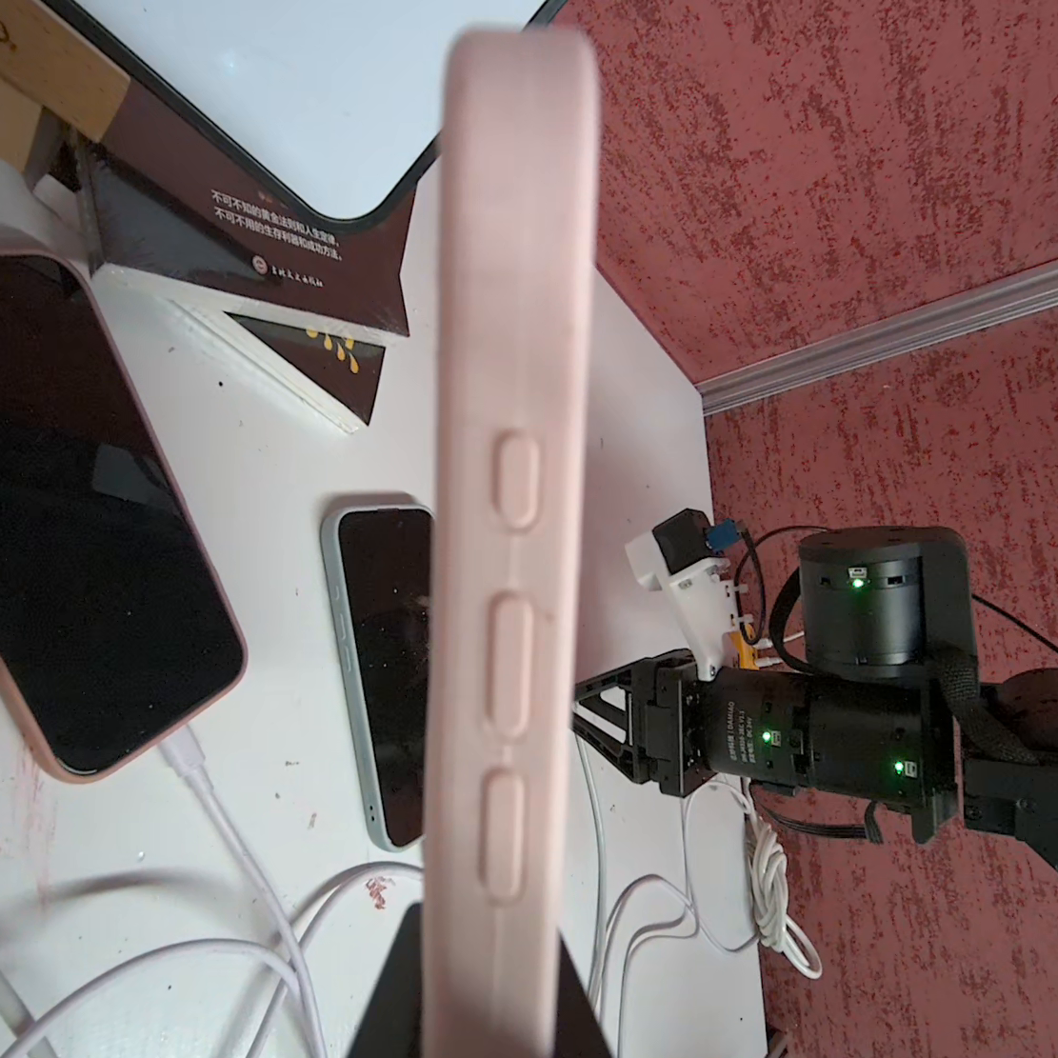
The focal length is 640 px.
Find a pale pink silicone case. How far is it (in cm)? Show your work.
Pixel: (518, 136)
Edge pixels: (434, 583), (576, 588)
Size in pixels = √((576 − 434)² + (588 − 583)²) = 142 px
Physical size ≈ 1.1 cm
Distance from the camera = focal length × physical size / size in pixels = 640 × 1.1 / 142 = 5.0 cm
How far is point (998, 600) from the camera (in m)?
0.671
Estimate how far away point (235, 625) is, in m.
0.241
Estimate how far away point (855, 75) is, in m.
0.475
